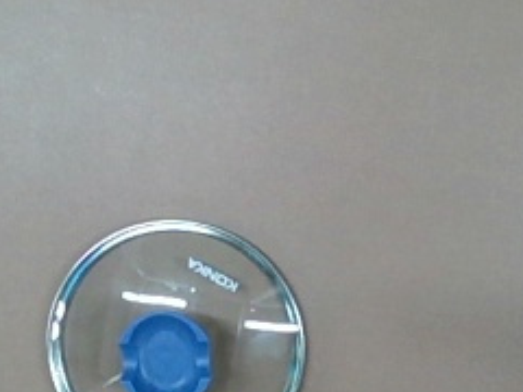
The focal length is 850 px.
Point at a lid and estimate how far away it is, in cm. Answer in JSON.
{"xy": [177, 332], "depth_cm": 51.8}
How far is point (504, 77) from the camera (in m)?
0.541
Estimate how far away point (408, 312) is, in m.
0.562
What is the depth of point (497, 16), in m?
0.537
